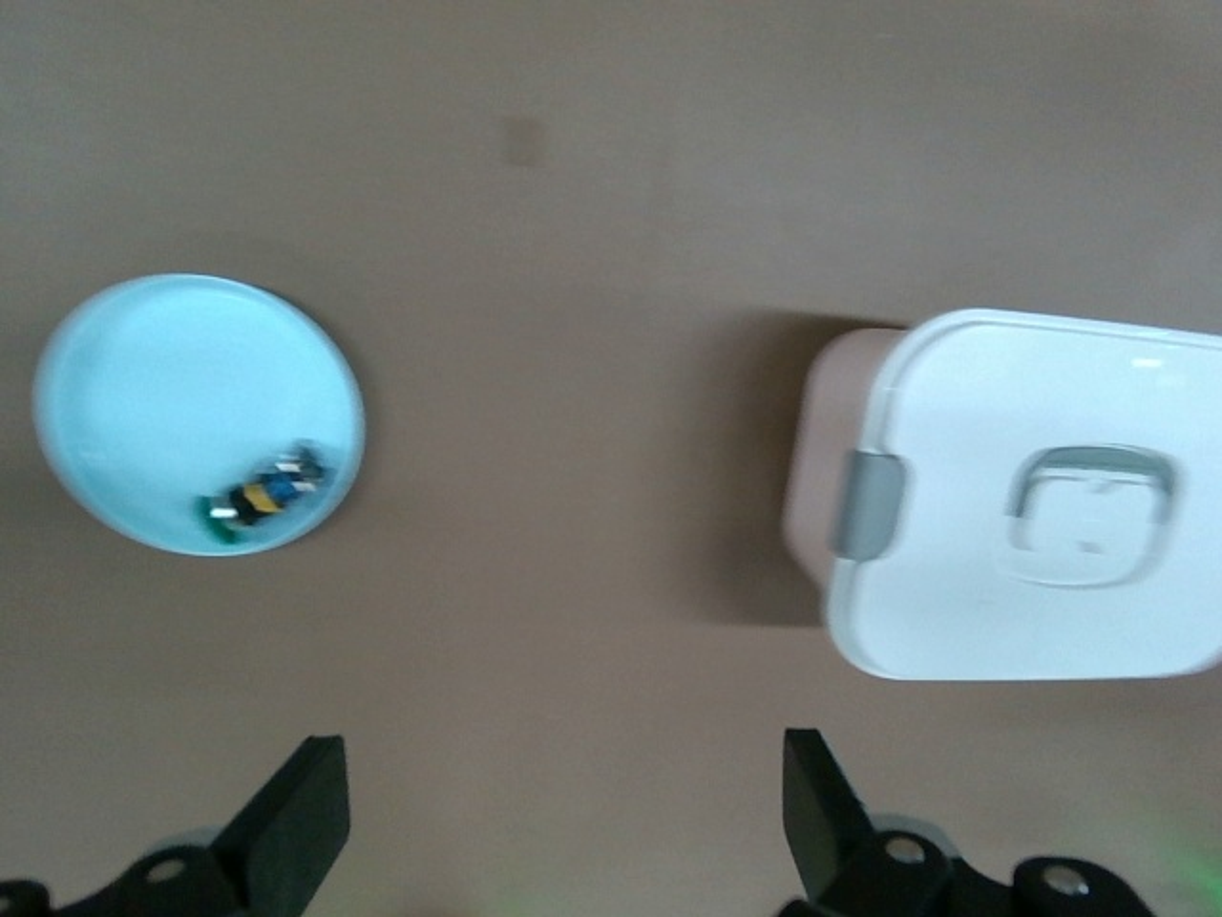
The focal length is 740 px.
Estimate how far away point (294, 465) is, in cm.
49.1
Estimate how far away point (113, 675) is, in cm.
52.7
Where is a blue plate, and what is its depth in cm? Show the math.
Position in the image: (180, 381)
Edge pixels: (35, 415), (361, 415)
Apparent size = 361 - 35 = 326 px
Actual size: about 20.4 cm
Depth = focal length * actual size / apparent size = 740 * 20.4 / 326 = 46.3 cm
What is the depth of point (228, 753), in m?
0.560
